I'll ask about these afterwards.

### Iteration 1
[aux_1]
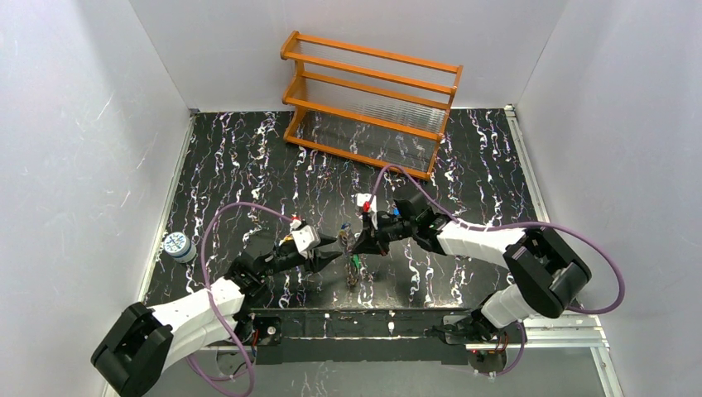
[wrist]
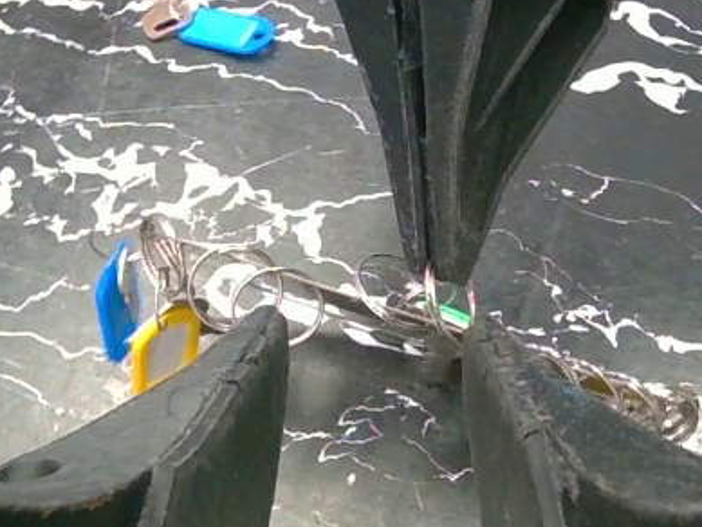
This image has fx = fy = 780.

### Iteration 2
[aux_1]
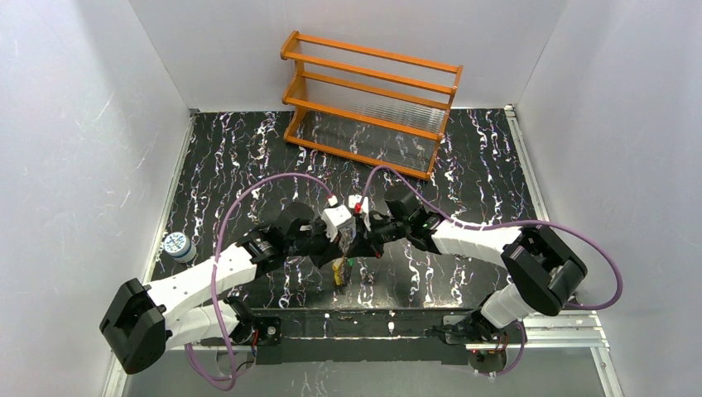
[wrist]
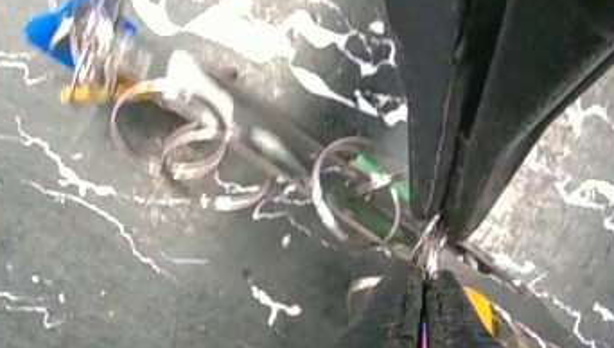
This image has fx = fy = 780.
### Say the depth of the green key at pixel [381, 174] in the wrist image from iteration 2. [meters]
0.241


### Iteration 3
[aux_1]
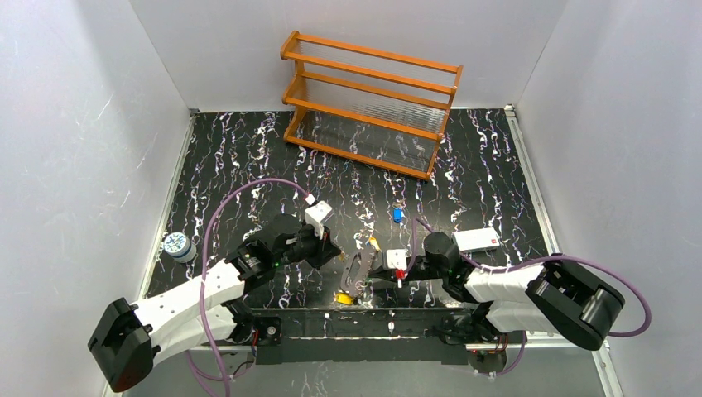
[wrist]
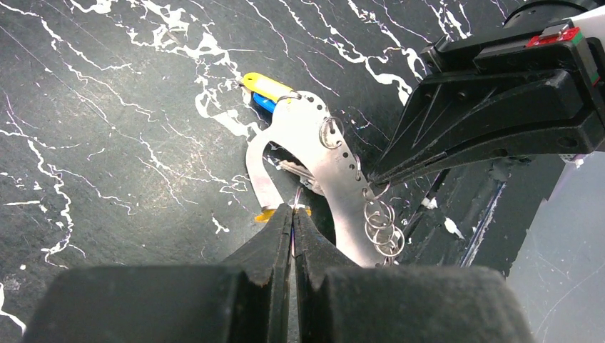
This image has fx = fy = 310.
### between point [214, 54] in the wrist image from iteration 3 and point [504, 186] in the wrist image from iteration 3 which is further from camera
point [504, 186] in the wrist image from iteration 3

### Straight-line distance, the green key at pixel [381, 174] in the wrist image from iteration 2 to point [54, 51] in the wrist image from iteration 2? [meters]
0.103

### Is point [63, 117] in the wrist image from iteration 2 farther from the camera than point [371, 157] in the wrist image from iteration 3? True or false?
False

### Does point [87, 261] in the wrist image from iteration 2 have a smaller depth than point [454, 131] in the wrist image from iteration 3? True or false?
False

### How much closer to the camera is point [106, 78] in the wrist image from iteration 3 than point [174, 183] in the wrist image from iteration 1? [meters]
0.086

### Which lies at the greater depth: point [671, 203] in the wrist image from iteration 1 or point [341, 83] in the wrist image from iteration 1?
point [341, 83] in the wrist image from iteration 1

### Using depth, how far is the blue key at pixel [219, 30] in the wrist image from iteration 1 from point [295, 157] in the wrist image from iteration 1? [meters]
0.082

